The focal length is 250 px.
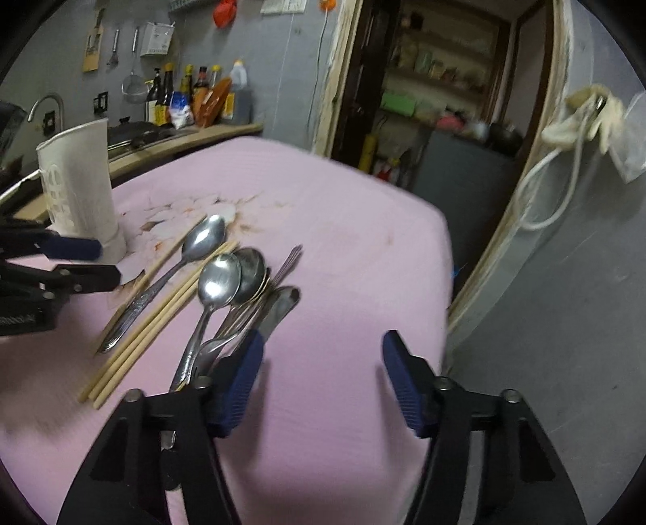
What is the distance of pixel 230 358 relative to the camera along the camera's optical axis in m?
0.090

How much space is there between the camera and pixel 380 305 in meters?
0.190

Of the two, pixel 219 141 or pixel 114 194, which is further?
pixel 219 141

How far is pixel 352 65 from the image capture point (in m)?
0.651

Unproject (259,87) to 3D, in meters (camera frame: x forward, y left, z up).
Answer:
(0.689, 0.217, 0.648)

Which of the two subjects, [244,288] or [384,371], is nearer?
[384,371]

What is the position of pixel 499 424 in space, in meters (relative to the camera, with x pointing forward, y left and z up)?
(0.052, -0.057, -0.049)

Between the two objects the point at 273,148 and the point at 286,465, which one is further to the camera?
the point at 273,148

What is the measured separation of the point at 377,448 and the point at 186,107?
1.042m

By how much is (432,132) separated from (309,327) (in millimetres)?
1069

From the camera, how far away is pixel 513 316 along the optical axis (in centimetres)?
64.5

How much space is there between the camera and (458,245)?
44.21 inches

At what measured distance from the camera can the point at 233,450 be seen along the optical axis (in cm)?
9.5

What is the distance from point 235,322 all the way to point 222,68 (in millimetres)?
1013

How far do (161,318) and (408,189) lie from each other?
1266 mm

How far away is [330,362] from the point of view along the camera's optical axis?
0.147 meters

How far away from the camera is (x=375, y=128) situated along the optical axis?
1.749 m

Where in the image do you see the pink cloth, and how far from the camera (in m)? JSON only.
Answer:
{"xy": [323, 226], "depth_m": 0.270}
